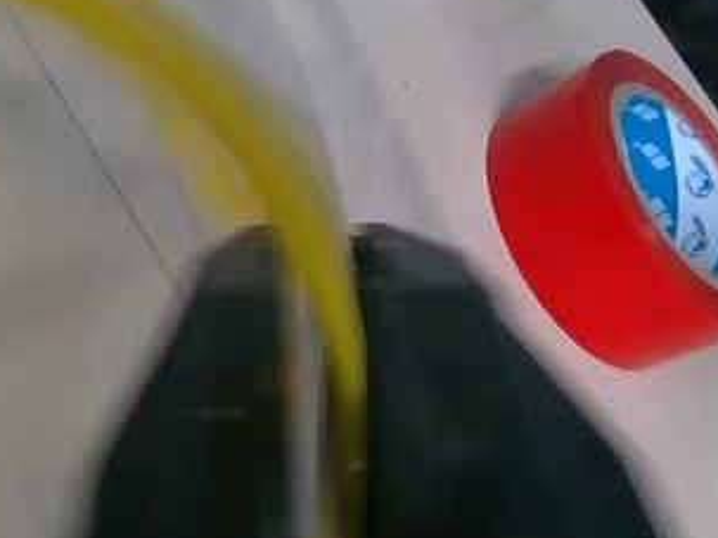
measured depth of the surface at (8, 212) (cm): 19
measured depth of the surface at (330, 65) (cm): 30
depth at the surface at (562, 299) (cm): 33
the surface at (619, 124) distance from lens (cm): 34
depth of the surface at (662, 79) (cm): 37
